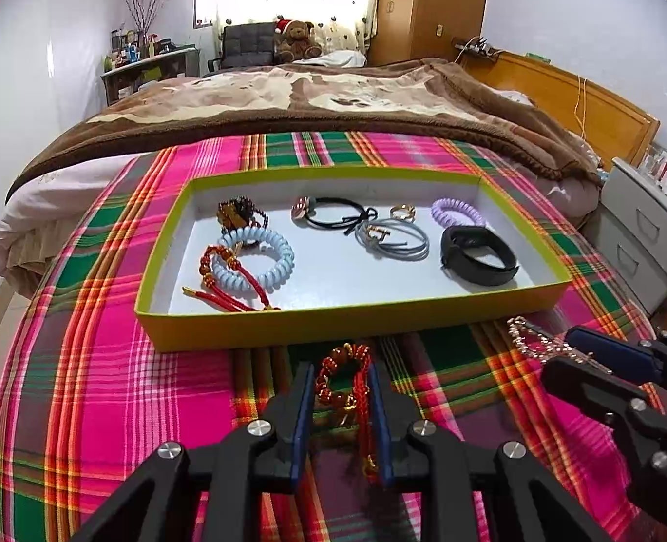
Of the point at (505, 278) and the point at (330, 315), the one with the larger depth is the point at (505, 278).
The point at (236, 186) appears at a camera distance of 242 millimeters.
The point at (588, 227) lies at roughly 726 millimeters from the camera.
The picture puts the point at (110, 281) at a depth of 183 millimeters.
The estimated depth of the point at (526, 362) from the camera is 158 millimeters.
